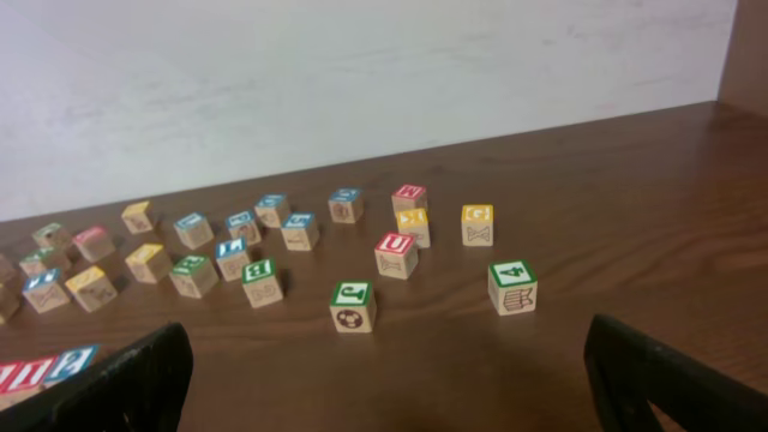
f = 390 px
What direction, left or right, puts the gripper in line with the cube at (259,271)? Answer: Left
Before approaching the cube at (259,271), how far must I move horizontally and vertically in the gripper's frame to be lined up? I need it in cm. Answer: 11.3 cm left; 12.8 cm down
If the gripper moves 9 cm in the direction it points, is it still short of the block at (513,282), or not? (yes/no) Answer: Yes
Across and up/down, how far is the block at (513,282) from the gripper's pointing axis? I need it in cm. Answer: 10.2 cm right; 10.3 cm down
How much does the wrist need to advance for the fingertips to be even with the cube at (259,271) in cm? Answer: 23.4 cm
